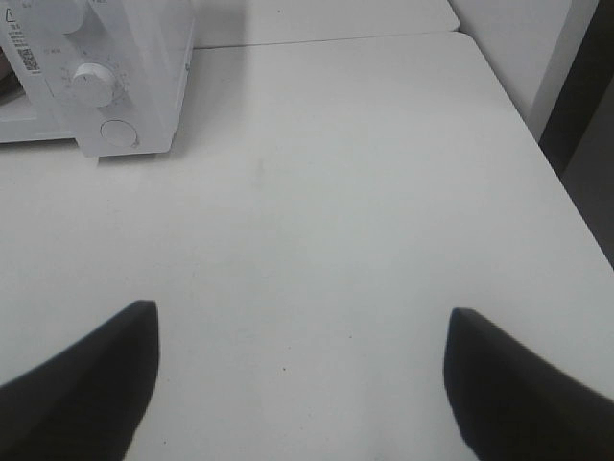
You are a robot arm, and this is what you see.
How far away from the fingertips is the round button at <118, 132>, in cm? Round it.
Looks like 44 cm.
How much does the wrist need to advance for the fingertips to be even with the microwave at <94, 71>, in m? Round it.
0.35 m in the pointing direction.
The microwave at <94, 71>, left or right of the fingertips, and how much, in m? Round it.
Probably 0.18 m left.
